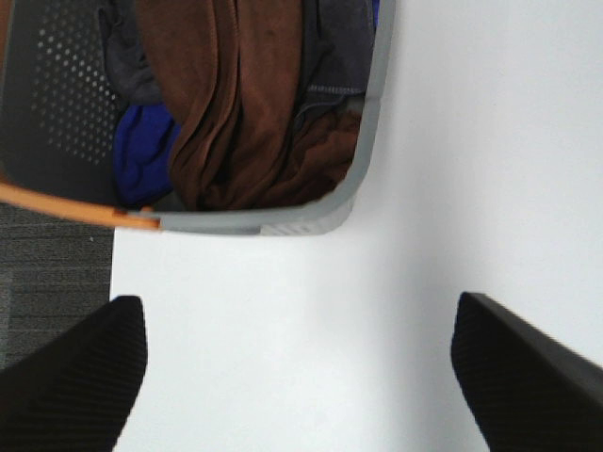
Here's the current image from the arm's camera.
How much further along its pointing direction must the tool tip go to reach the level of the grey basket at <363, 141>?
17.5 cm more.
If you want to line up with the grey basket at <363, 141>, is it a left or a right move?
I'd say right.
